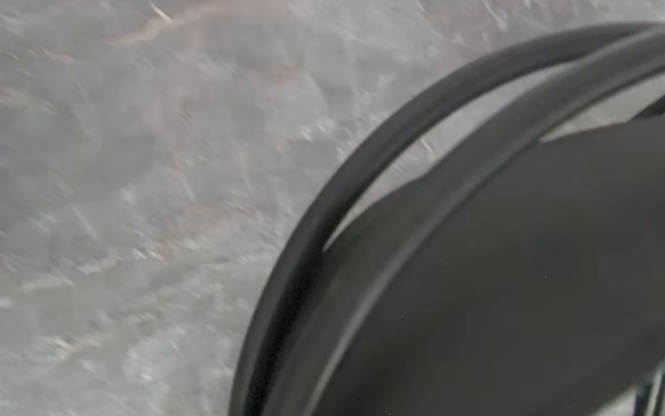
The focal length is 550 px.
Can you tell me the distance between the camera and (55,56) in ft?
0.62

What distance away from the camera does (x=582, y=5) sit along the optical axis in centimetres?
33.4

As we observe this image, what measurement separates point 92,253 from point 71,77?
2.45 inches

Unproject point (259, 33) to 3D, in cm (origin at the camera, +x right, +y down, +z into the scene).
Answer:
(-3.3, -7.2, 23.2)

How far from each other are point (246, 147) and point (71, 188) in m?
0.07

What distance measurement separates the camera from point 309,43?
0.24m

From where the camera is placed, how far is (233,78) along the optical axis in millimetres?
224

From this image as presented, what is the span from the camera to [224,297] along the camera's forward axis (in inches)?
8.39

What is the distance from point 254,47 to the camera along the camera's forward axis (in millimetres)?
230

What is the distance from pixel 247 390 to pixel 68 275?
0.14 m

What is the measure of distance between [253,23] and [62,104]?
8.7 cm

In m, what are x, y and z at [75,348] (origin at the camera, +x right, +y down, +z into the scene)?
(-0.090, 0.045, 0.185)

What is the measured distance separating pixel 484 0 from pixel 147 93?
0.620 feet

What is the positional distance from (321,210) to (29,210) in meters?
0.15

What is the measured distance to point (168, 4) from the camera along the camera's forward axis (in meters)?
0.21

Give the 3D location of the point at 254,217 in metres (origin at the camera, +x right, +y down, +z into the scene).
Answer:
(-0.033, 0.003, 0.223)

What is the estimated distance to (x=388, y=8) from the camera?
0.878ft

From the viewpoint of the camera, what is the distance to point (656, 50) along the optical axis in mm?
83
